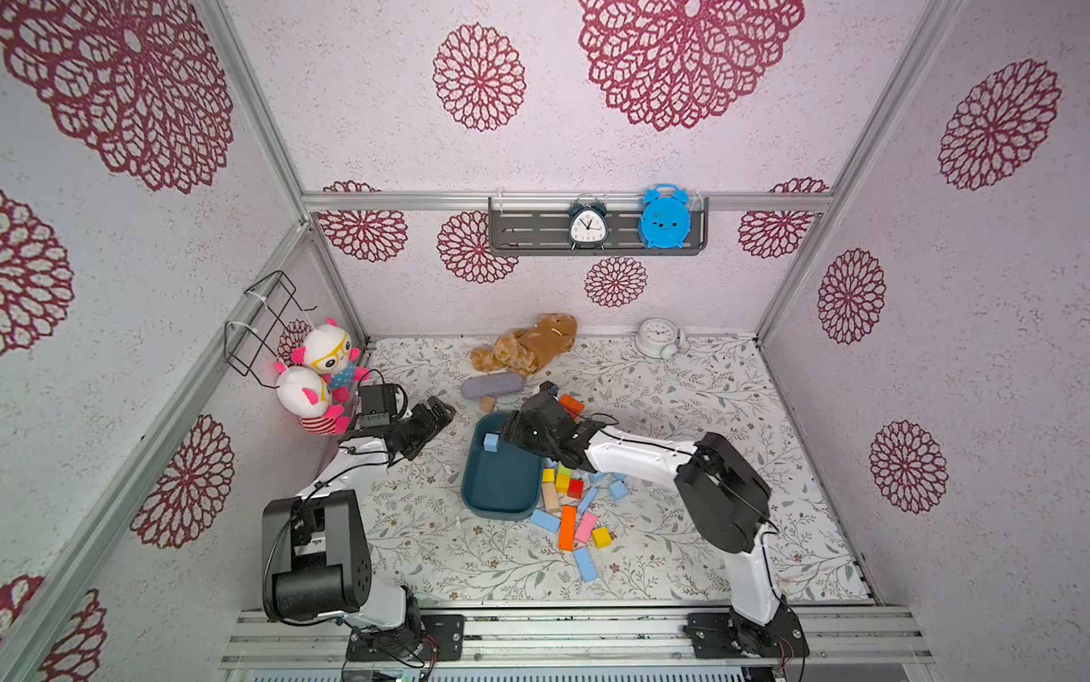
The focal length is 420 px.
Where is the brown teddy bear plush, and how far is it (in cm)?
(527, 350), 107.8 cm
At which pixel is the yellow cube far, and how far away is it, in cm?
(602, 539), 85.6 cm
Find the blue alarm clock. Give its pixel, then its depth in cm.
(665, 220), 91.6 cm
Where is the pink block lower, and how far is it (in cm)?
(589, 521), 88.8 cm
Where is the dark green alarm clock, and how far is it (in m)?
(587, 223), 0.918 m
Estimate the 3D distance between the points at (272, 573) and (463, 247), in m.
0.819
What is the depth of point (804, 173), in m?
0.923
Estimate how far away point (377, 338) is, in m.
1.257
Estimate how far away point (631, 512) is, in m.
0.907
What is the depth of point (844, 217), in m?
0.951
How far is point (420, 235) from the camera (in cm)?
103.2
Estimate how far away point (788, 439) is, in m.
1.023
